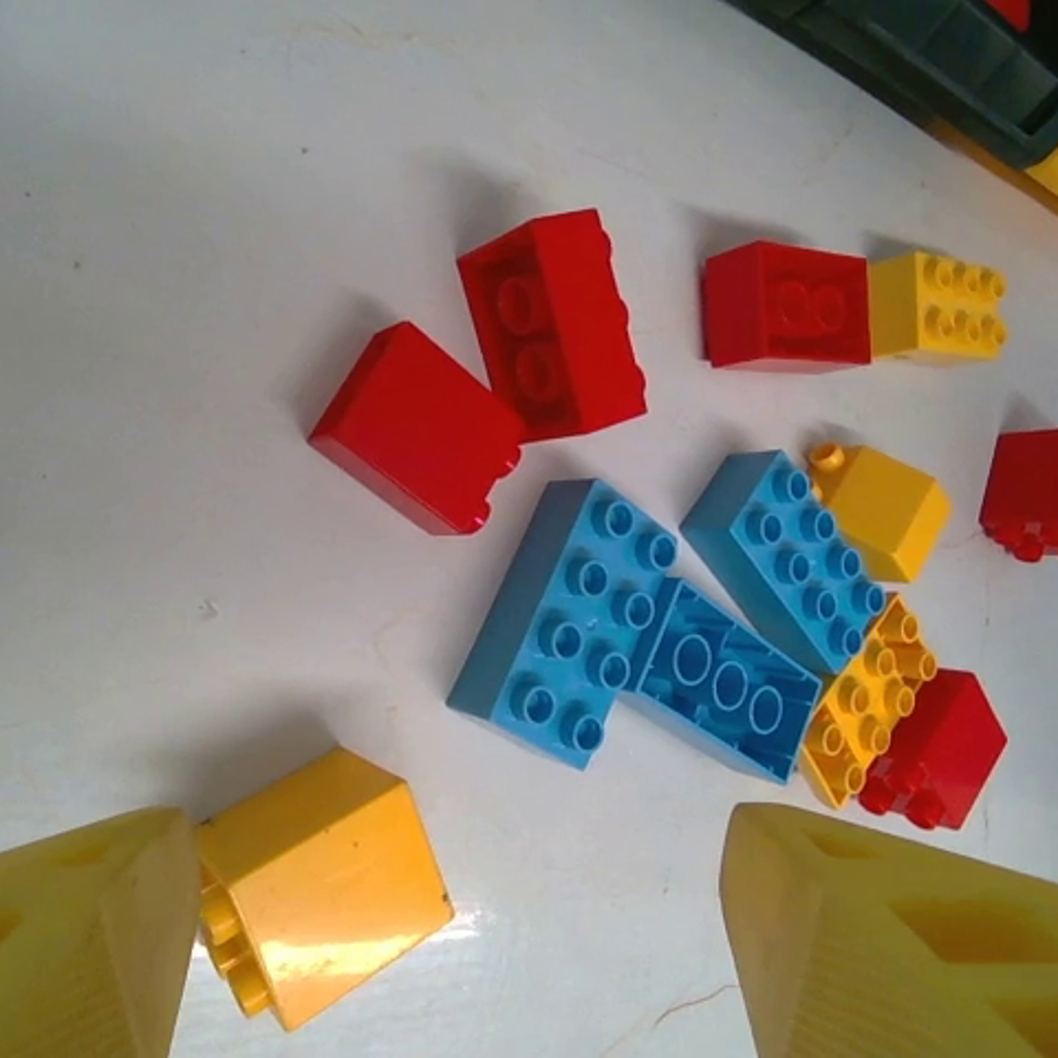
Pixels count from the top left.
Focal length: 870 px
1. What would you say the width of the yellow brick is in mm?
Approx. 45 mm
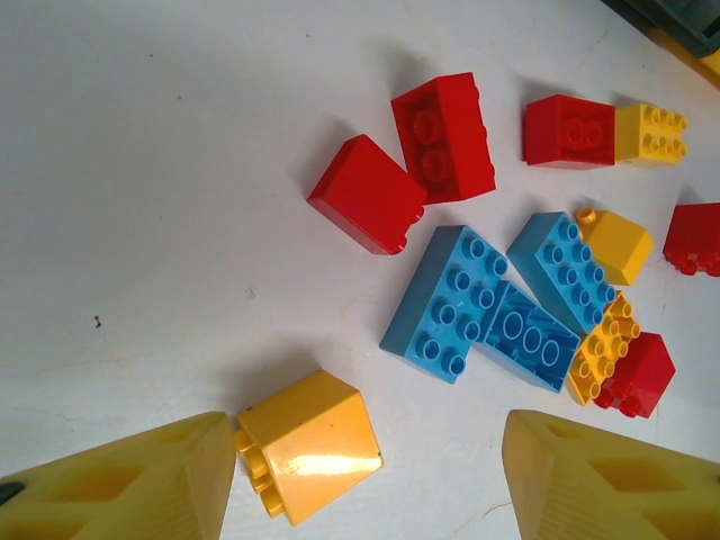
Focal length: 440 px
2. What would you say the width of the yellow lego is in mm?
Approx. 44 mm
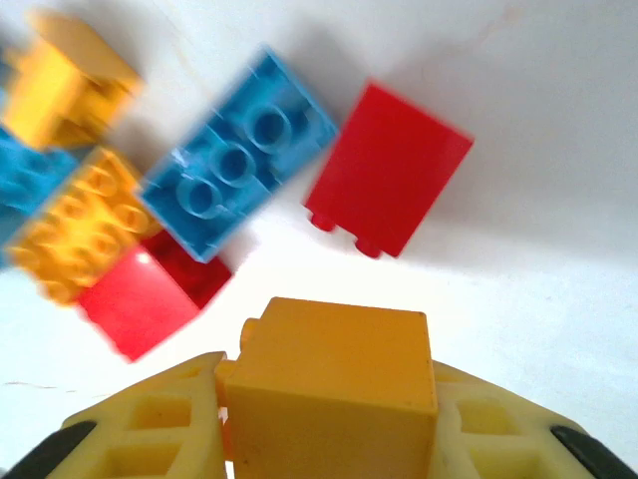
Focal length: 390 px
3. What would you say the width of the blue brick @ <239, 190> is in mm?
Approx. 29 mm
